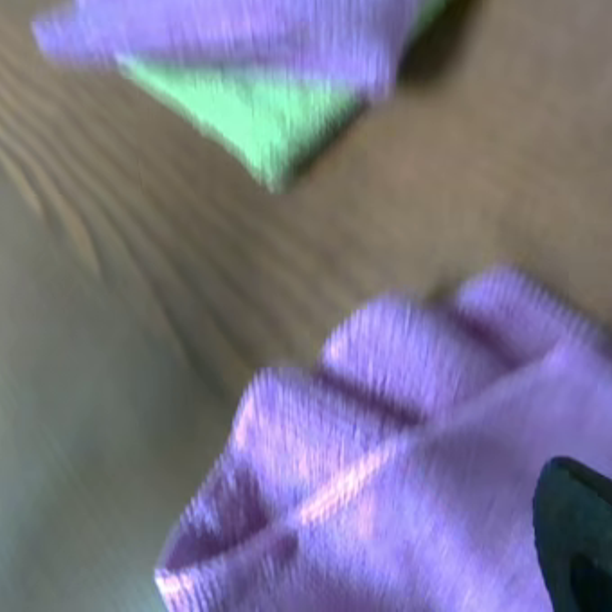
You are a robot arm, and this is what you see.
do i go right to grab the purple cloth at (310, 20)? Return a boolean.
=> true
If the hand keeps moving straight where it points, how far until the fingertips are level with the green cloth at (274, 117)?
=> 16.6 cm in the pointing direction.
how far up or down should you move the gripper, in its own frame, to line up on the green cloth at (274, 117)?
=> Move 3.6 cm up.
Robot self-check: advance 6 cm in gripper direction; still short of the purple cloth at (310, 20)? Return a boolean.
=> true
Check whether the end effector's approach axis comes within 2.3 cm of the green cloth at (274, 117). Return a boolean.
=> false
